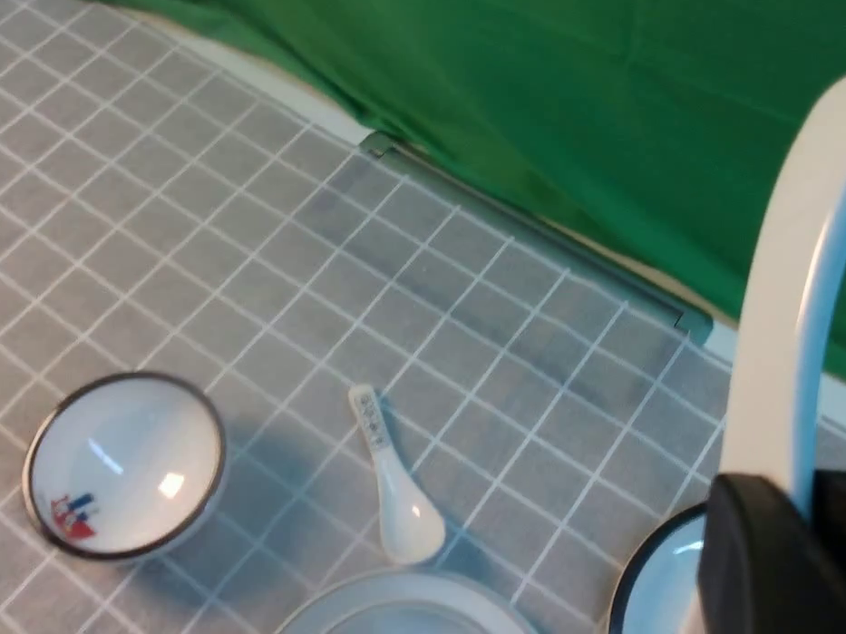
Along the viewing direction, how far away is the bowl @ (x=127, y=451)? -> Roughly 48.6 centimetres.
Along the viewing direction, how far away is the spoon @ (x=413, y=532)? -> Roughly 47.7 centimetres.
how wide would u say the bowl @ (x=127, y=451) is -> Roughly 11.1 centimetres.
